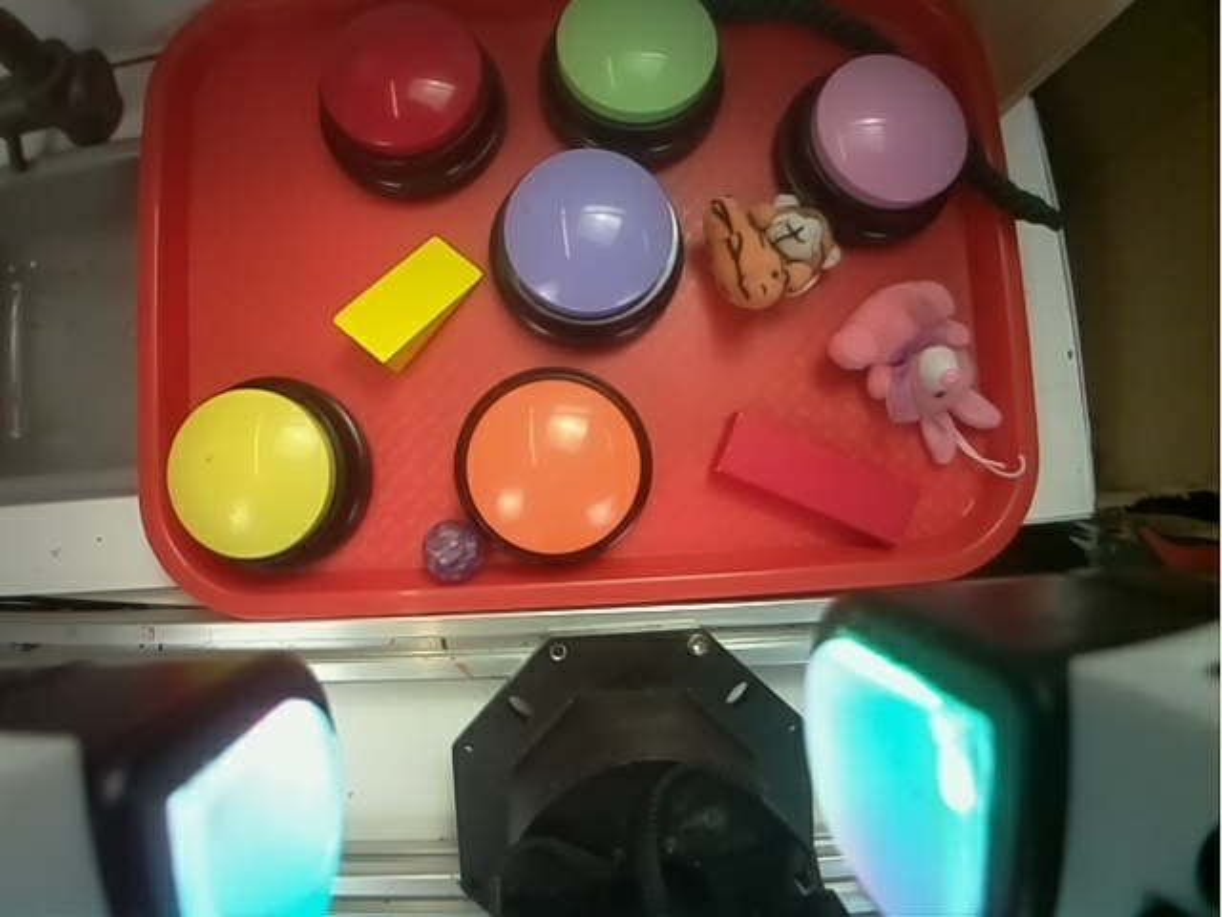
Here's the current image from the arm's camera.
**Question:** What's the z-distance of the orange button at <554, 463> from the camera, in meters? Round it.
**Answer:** It's 0.26 meters away.

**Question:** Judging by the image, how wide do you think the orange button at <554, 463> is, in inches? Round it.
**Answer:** roughly 3 inches

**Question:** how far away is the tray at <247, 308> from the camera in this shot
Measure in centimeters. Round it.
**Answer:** 29 centimeters, roughly.

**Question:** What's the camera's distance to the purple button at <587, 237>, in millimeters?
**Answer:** 259 millimeters, roughly.

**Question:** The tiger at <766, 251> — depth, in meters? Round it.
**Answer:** About 0.27 meters.

